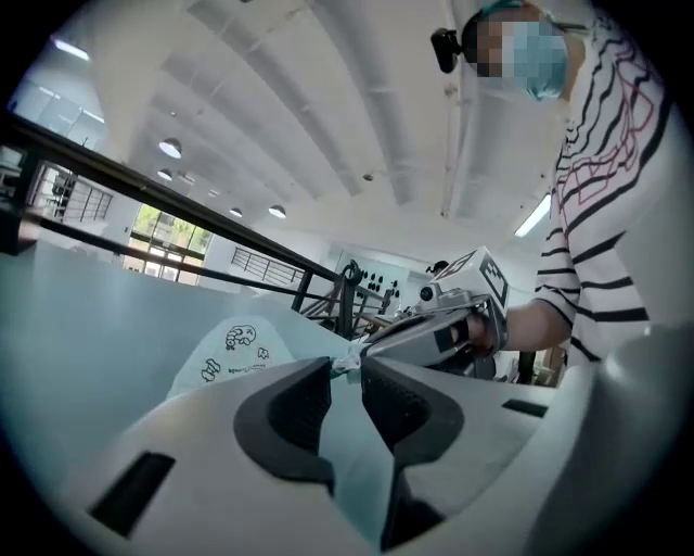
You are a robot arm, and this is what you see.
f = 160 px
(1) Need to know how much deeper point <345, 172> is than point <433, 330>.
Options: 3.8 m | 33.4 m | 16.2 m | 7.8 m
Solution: 3.8 m
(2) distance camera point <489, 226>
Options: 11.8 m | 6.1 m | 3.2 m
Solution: 3.2 m
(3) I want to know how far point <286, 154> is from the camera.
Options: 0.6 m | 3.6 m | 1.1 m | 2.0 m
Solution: 3.6 m
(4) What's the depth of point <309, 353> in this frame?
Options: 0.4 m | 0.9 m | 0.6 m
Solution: 0.4 m
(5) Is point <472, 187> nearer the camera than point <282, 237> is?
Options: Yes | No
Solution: Yes
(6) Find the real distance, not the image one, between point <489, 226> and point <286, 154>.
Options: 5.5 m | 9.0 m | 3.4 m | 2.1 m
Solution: 5.5 m
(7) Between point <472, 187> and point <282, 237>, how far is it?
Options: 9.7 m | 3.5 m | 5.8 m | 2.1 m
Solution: 5.8 m
